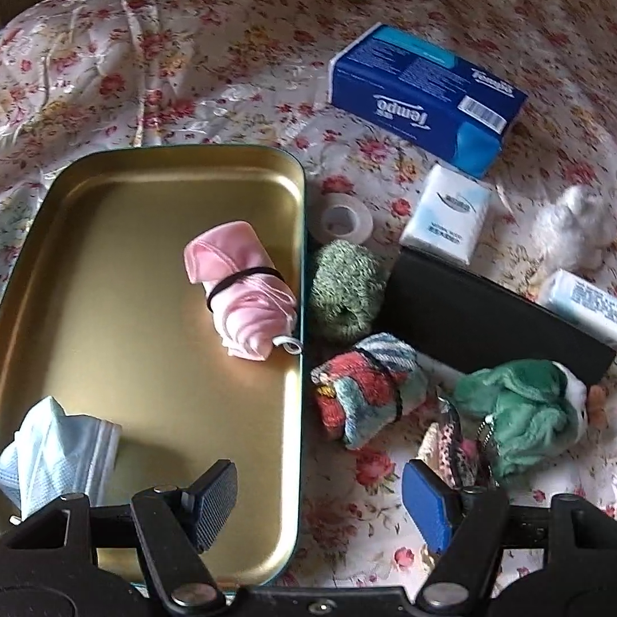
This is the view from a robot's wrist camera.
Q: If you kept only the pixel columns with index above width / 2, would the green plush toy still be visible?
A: yes
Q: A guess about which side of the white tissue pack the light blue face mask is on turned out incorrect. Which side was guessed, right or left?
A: right
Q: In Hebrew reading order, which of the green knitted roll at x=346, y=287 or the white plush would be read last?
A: the green knitted roll
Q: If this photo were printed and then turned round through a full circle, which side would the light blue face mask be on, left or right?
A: left
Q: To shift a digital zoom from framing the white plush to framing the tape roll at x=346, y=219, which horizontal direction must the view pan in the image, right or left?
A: left
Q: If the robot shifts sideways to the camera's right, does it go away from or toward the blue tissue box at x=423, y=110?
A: toward
